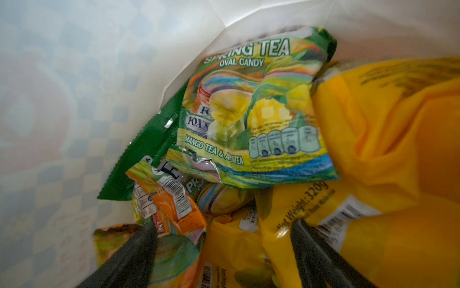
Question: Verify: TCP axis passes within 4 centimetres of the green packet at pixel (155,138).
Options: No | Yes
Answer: No

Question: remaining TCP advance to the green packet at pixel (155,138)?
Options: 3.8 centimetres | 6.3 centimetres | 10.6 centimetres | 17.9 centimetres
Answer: 6.3 centimetres

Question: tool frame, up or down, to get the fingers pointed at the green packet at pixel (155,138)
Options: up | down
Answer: up

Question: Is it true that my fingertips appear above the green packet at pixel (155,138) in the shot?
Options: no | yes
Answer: no

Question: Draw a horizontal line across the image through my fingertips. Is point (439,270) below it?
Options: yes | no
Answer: yes

